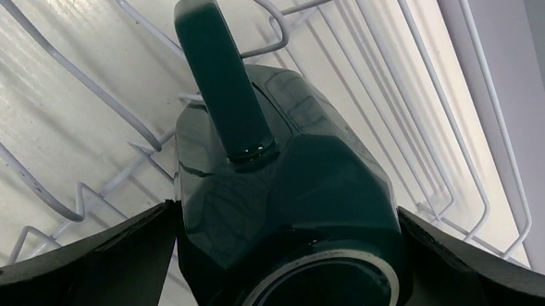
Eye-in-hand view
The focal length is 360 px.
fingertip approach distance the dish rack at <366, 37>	0.137 m
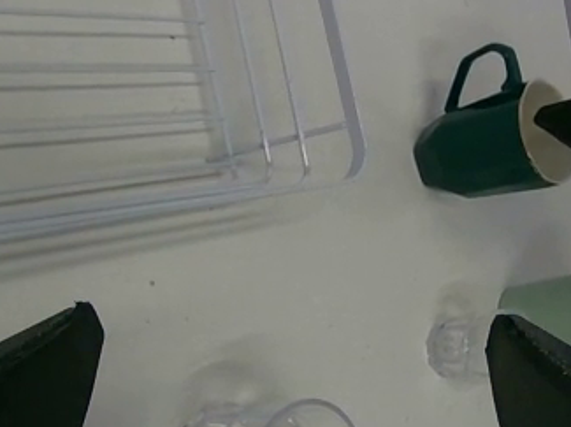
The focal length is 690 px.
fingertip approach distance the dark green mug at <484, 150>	0.314 m
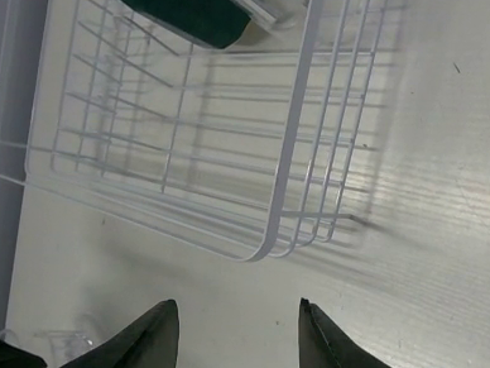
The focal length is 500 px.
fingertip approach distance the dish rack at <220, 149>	0.288 m
